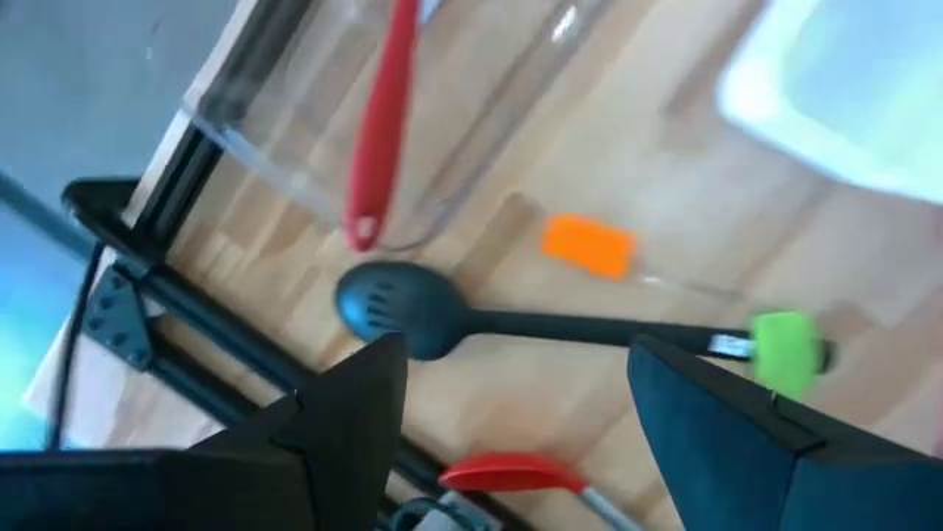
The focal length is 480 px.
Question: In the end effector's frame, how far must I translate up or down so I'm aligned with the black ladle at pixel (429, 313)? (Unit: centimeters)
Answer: Down: 8.3 cm.

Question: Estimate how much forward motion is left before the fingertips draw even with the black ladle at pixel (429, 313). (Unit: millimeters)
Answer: 198 mm.

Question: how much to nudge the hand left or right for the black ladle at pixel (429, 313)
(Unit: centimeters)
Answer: Left: 4.2 cm.

